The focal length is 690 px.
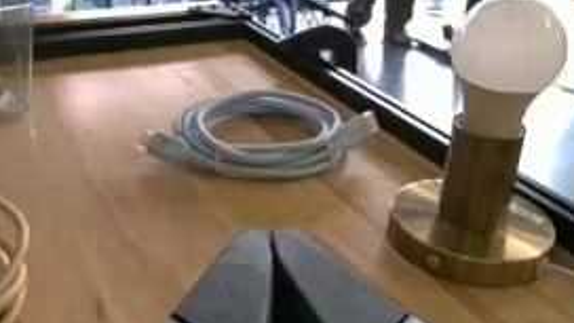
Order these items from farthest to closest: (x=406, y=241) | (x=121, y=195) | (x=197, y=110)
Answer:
(x=197, y=110) → (x=121, y=195) → (x=406, y=241)

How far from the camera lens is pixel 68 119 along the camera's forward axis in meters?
0.567

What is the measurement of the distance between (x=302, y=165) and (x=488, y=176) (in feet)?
0.473

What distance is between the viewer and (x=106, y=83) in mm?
649

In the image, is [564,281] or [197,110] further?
[197,110]

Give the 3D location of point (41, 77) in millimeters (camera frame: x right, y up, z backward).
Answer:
(-243, 83, -650)

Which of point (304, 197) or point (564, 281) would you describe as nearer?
point (564, 281)

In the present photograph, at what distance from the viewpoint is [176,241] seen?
0.418 metres

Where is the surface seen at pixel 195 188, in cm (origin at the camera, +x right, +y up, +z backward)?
(-6.5, -1.9, -47.6)

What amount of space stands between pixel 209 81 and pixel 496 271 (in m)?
0.365

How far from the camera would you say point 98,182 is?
475 millimetres

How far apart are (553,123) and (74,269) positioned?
2739 millimetres

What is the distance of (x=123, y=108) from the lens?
0.594 m

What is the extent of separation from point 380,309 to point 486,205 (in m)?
0.349

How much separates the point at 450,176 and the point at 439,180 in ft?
0.173

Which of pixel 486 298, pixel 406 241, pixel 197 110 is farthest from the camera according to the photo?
pixel 197 110

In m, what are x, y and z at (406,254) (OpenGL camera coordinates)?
(0.069, -0.055, -0.421)

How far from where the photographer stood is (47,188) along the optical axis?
0.461 meters

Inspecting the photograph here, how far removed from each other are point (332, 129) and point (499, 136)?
0.537 feet

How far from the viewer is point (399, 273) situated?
0.408 metres

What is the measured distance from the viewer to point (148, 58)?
72.1cm

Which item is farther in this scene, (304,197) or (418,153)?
(418,153)

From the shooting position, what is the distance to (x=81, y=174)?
483 millimetres
